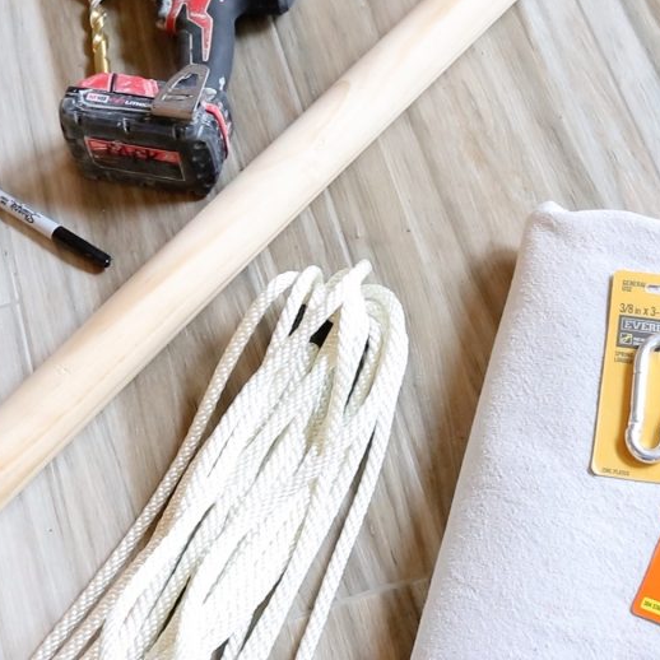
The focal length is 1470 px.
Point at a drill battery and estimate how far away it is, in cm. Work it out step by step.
Pixel: (144, 134)
Edges: (61, 114), (227, 156)
Span in the image = √((227 − 61)² + (156 − 114)²) = 171 px
Real span ≈ 12.8 cm
Depth = focal length × real span ÷ span in the image = 1470 × 12.8 ÷ 171 = 110.0 cm
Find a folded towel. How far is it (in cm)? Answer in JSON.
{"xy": [610, 530], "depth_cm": 100.1}
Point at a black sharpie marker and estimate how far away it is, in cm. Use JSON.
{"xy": [41, 223], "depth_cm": 114.2}
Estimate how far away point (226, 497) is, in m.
1.039
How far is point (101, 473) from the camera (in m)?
1.077
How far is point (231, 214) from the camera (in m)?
1.115
